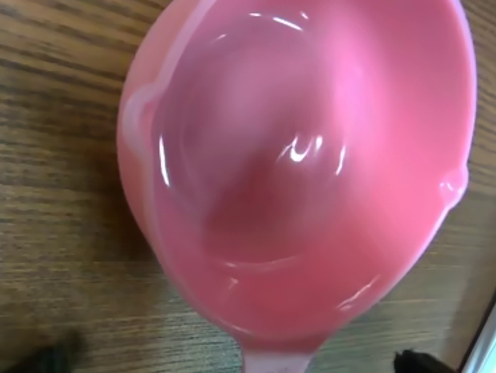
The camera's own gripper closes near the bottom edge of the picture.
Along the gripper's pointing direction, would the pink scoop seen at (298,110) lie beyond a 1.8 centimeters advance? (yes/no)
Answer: Yes
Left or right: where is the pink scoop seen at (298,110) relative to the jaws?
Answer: Right
